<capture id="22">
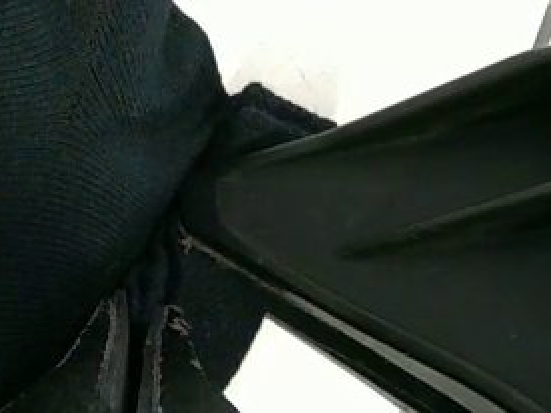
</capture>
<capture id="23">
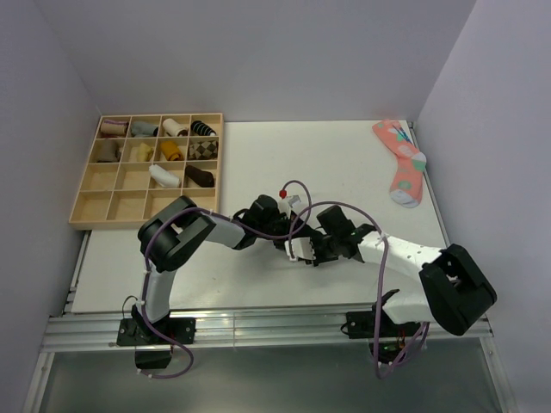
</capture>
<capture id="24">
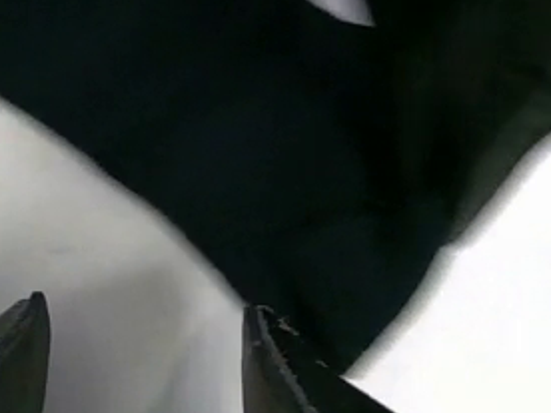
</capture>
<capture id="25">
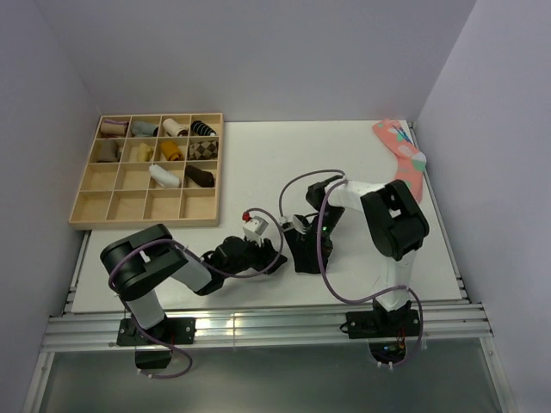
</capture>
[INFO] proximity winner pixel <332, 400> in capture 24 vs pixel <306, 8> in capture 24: pixel <332, 400> in capture 24
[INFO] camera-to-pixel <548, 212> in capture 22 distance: 12.5 centimeters
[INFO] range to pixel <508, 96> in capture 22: 13.6 centimeters
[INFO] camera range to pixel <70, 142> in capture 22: 13.0 centimeters
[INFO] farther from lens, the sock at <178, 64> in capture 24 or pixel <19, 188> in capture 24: the sock at <178, 64> in capture 24
